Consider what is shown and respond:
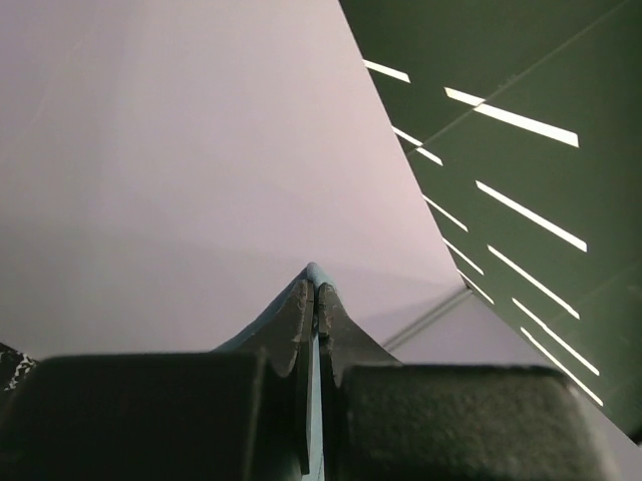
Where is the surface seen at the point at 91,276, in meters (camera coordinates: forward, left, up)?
(0.780, 0.464, -0.064)

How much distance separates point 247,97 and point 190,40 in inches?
5.01

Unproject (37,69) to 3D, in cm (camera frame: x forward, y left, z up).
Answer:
(58.3, 42.9, 26.3)

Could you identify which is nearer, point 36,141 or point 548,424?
point 548,424

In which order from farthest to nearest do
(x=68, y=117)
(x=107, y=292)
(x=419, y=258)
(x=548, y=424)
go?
(x=419, y=258), (x=107, y=292), (x=68, y=117), (x=548, y=424)

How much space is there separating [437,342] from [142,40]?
1022 millimetres

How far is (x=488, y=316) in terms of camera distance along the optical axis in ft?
3.721

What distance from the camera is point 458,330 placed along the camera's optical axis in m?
1.143

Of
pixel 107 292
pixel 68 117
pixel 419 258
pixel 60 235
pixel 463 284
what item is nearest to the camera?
pixel 68 117

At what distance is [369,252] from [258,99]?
0.459 m

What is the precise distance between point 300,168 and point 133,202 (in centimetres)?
32.8

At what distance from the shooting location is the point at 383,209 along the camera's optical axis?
933 mm

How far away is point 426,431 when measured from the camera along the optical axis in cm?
3.4

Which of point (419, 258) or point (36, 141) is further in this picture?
point (419, 258)

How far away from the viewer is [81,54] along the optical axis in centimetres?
59.0

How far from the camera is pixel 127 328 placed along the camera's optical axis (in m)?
0.871

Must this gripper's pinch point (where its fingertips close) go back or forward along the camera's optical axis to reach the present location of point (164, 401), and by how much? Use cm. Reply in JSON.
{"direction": "back", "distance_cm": 11.7}

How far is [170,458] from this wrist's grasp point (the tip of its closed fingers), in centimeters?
11.7

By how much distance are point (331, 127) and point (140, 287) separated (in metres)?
0.522

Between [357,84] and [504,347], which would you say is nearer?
[357,84]

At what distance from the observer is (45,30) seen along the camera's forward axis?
1.848 feet

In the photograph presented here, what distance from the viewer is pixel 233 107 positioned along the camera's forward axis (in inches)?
27.72

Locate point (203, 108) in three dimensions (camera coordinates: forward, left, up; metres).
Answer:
(0.687, 0.211, 0.239)

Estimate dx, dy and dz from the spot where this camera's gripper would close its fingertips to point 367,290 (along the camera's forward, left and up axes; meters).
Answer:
(0.900, -0.123, -0.104)

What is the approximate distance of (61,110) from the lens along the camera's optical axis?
2.029 ft

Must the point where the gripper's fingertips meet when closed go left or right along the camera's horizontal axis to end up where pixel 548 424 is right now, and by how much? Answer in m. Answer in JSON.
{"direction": "right", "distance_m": 0.020}

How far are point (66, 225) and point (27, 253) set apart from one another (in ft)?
0.297
